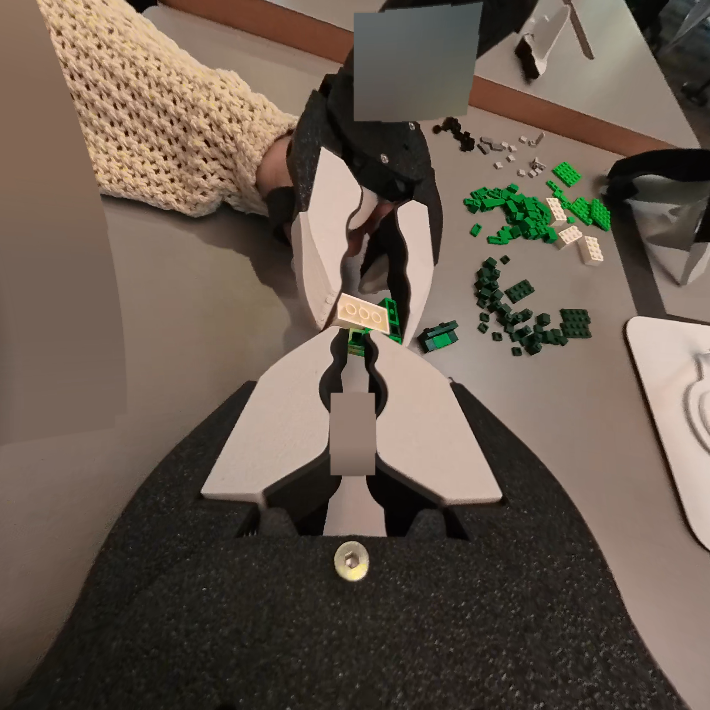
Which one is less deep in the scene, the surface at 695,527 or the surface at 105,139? the surface at 105,139
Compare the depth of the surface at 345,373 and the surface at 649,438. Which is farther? the surface at 649,438
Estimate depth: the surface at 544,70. 37.7 centimeters
